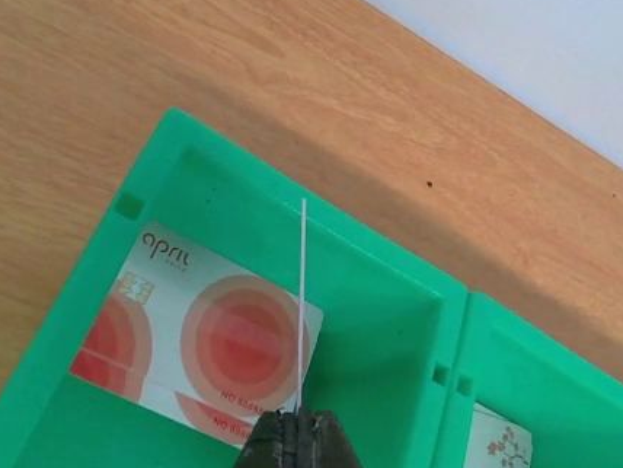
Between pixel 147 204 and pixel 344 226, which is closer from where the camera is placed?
pixel 147 204

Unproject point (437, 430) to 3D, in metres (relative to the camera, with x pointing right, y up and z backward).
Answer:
(0.040, -0.062, -0.181)

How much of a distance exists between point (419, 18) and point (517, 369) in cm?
21.9

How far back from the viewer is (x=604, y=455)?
0.251m

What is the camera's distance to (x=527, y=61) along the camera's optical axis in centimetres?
35.9

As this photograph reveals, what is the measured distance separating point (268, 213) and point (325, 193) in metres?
0.103

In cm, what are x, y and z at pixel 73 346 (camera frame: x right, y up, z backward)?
(-5.9, -2.8, -13.9)

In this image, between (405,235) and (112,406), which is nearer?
(112,406)

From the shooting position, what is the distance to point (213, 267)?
222mm

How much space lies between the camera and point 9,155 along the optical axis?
0.710ft

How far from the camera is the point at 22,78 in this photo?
22.7 centimetres

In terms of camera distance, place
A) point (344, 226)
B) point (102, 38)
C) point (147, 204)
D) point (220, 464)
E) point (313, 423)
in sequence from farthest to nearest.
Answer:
point (102, 38), point (220, 464), point (344, 226), point (147, 204), point (313, 423)

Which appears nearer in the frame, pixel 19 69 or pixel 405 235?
pixel 19 69

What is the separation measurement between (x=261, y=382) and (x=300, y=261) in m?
0.051

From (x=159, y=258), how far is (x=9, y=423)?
93 mm

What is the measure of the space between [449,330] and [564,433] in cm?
11.6

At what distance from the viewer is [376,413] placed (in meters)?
0.198

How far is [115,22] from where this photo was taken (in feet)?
0.838

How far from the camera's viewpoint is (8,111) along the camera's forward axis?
0.724 ft

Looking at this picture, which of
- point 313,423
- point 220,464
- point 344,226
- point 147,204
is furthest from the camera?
point 220,464

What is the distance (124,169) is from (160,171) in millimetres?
85

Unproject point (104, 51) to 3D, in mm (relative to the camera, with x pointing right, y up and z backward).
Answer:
(-91, 80, -248)

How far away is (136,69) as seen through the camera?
253mm
